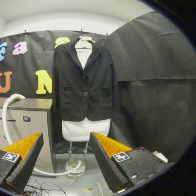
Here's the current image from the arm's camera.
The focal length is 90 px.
depth reading for the surface at (104,100) ... 61.7cm
estimated depth of the white dress form @ (85,129) ... 61.1cm
nearest to cam (the black jacket @ (85,83)|the white hose @ (5,122)) ... The white hose
camera depth of the cabinet @ (19,122) ... 37.3cm
